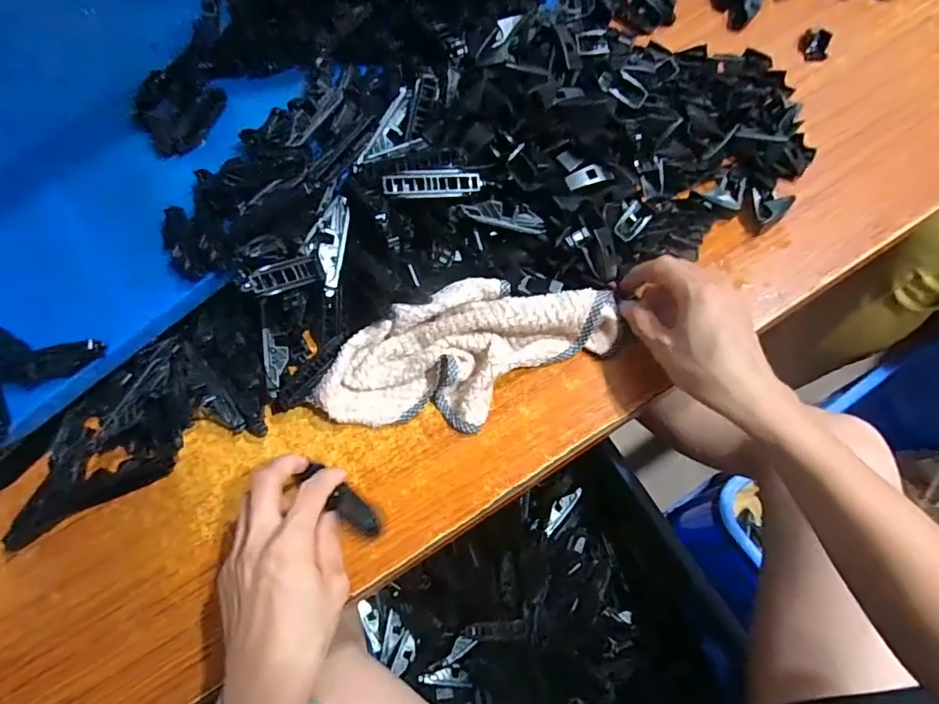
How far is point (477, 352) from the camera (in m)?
0.356
